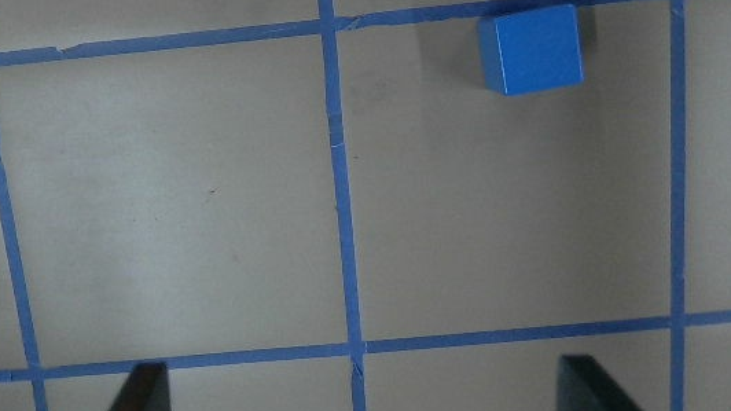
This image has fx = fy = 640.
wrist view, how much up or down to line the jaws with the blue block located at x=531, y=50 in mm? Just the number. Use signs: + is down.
-93
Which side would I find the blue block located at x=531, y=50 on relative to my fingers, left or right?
right
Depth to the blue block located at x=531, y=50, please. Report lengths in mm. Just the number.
389
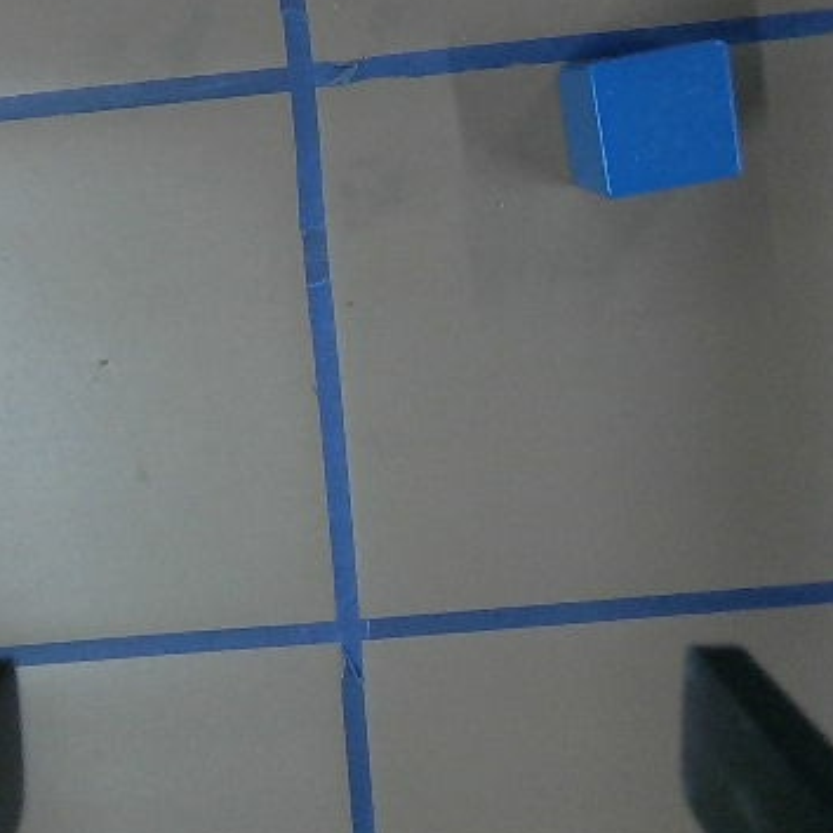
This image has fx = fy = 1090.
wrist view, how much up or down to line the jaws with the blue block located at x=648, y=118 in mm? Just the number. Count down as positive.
-95
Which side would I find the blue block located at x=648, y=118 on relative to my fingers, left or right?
right
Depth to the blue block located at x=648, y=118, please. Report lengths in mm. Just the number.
387
